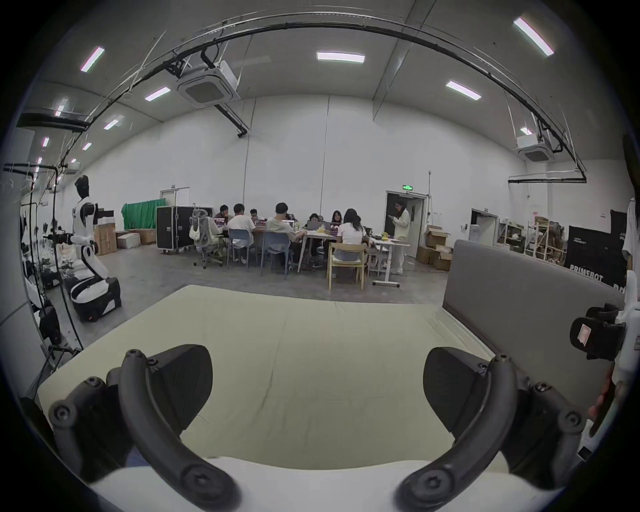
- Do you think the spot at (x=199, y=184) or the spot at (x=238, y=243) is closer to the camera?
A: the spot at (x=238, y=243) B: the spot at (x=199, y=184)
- A
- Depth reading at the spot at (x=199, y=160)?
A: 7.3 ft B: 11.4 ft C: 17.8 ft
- C
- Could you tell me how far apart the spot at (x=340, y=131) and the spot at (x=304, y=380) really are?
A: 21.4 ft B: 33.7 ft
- A
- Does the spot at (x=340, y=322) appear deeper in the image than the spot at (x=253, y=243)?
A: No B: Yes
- A
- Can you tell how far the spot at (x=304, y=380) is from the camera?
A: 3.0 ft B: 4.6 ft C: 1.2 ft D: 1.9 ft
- D
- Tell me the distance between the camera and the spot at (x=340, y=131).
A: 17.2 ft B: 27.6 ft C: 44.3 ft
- A
